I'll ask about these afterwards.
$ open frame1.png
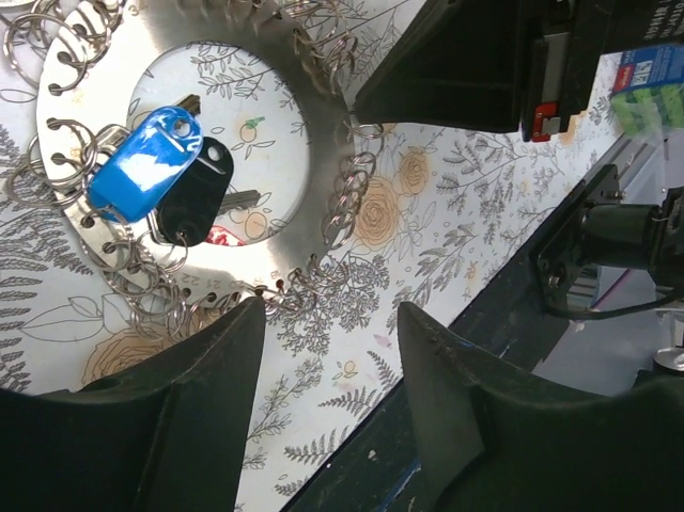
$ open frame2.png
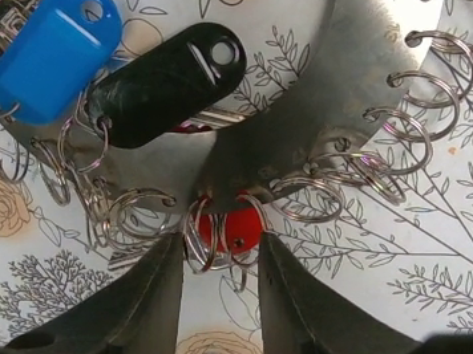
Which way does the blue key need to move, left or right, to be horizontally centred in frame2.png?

right

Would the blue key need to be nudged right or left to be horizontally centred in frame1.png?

right

